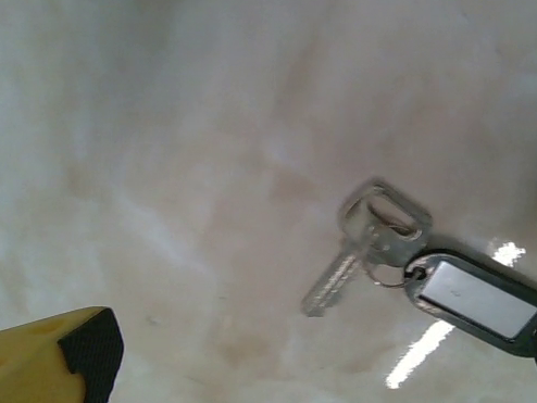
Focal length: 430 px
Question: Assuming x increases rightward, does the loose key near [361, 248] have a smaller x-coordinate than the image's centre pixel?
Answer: No.

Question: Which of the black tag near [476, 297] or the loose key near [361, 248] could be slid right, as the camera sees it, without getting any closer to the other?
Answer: The black tag.

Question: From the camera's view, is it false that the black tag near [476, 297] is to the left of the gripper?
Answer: Yes.

